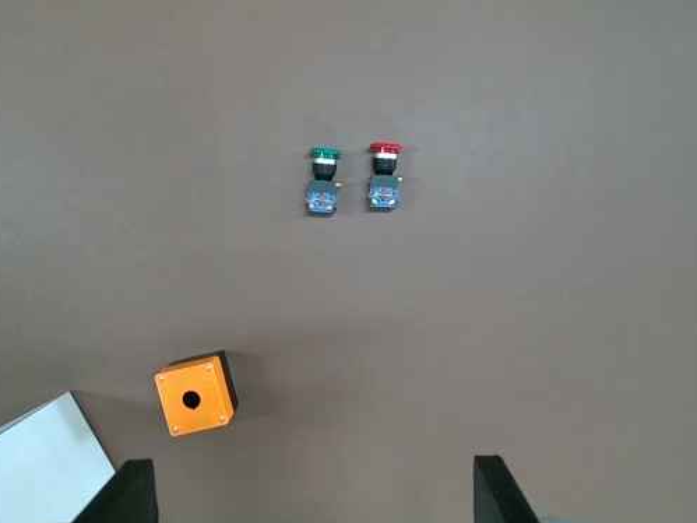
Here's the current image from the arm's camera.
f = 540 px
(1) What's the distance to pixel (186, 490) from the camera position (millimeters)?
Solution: approximately 714 mm
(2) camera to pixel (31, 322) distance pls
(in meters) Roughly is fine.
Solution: approximately 0.70 m
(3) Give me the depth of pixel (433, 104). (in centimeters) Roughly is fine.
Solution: approximately 67 cm
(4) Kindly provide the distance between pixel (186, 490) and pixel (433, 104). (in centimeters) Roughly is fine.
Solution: approximately 59 cm
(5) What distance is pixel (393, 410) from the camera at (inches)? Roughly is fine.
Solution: approximately 28 in
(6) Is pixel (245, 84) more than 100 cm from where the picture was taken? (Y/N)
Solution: N
